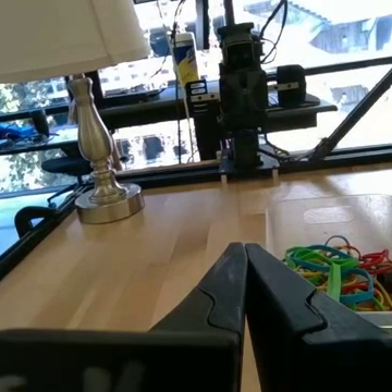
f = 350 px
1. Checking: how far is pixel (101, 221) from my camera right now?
Approx. 638 mm.
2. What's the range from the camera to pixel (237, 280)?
Approx. 79 mm.
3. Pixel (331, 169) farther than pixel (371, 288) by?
Approx. 423 mm.
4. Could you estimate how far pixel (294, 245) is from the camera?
Approx. 465 mm.
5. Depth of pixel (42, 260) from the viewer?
Approx. 531 mm.
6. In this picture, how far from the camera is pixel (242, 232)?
Approx. 522 mm.
